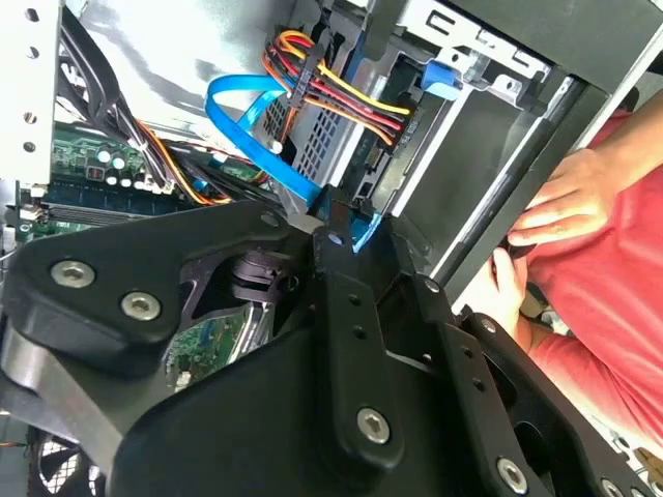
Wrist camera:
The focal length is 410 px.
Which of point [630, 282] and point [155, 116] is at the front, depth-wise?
Pretty sure it's point [155, 116].
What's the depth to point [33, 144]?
Its depth is about 13.2 cm.
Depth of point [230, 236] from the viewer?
It's 9.5 cm away.
